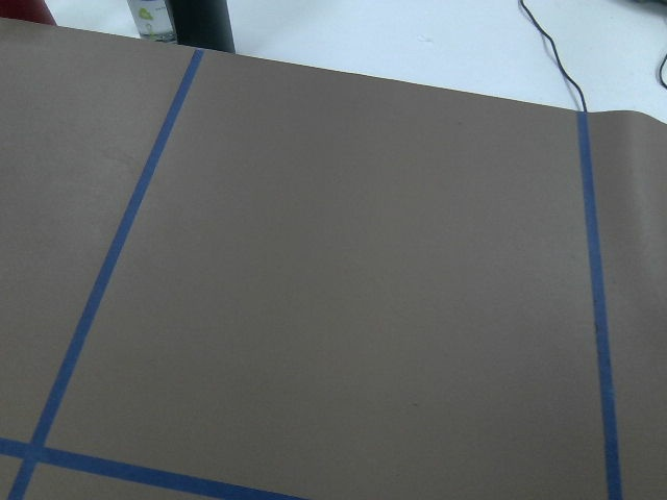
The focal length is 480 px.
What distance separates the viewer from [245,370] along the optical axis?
1.187 feet

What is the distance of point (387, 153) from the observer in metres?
0.46

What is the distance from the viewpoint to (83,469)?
12.92 inches

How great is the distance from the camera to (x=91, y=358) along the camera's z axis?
14.21 inches

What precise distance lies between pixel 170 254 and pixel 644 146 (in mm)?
459

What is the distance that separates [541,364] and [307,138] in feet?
0.93

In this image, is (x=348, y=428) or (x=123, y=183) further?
(x=123, y=183)

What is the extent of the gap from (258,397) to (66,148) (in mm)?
292

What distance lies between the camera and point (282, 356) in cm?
36.8

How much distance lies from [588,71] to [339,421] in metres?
0.59

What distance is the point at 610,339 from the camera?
1.264ft

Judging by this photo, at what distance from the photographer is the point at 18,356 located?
35.9cm

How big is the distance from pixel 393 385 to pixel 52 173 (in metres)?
0.35

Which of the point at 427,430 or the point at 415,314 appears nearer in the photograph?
the point at 427,430

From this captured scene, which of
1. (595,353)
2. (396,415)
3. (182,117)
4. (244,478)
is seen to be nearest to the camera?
(244,478)

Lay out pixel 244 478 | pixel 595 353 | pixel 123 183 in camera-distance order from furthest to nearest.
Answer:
pixel 123 183
pixel 595 353
pixel 244 478

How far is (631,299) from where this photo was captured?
0.40 meters

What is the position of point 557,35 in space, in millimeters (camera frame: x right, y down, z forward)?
(316, -308, 685)

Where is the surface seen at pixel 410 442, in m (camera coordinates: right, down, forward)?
(0.054, 0.135, 0.344)

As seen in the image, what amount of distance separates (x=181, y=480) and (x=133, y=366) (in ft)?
0.29

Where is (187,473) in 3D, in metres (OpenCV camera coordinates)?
(-0.100, 0.150, 0.330)

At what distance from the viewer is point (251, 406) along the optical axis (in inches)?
13.81
